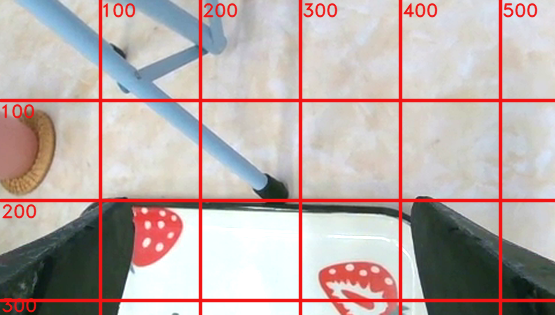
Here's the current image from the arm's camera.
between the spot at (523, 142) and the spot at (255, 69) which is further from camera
My answer is the spot at (255, 69).
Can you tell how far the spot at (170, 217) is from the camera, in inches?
Roughly 18 inches from the viewpoint.
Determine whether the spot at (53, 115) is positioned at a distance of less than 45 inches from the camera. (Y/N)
Y
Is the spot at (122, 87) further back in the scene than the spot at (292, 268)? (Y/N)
N
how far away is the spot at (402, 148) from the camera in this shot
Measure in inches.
About 14 inches from the camera.
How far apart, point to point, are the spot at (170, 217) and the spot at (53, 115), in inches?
It's about 9 inches.
